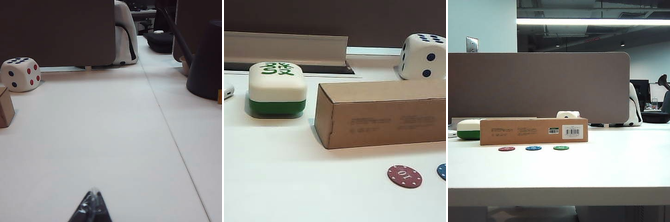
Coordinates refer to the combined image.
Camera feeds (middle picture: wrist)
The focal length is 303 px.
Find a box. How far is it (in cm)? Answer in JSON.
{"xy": [408, 112], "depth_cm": 39.3}
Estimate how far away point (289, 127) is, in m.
0.438
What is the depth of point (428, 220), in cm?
30.2
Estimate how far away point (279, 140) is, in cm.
40.9
